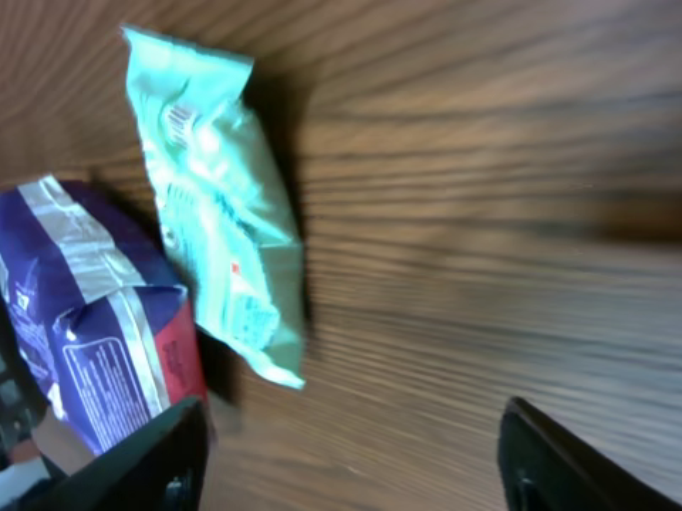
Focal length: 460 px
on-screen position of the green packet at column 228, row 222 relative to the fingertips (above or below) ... above
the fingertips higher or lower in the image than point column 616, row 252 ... lower
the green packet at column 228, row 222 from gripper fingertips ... 4 in
